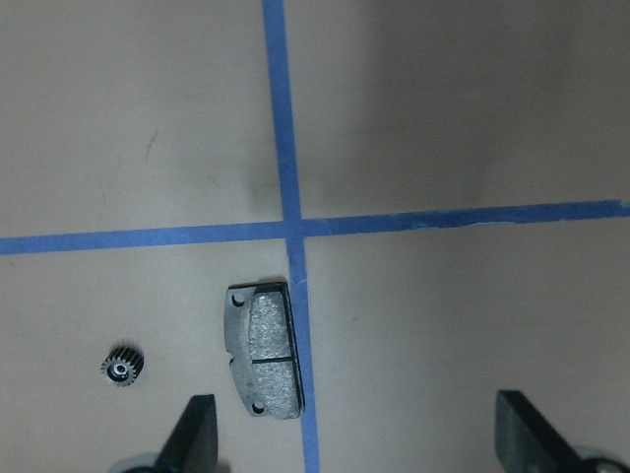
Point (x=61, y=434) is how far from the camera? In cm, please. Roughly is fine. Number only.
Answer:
30
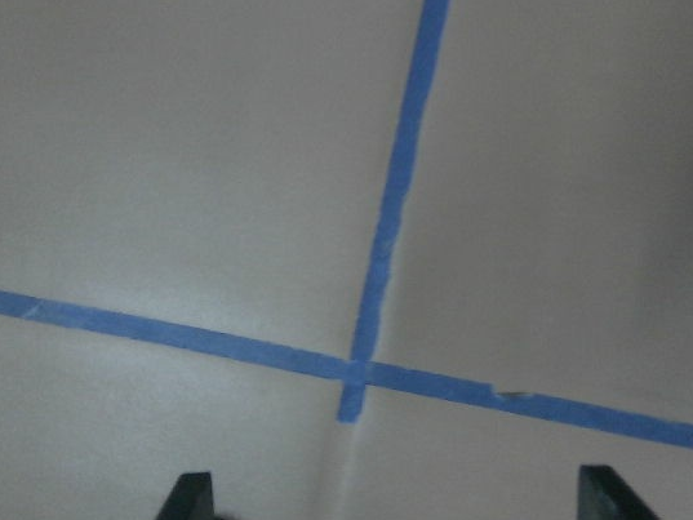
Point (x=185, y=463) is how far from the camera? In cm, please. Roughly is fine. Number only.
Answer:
25
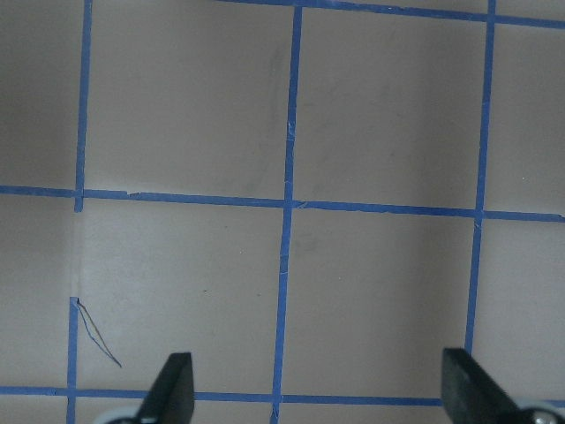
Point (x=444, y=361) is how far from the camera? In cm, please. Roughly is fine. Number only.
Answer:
14
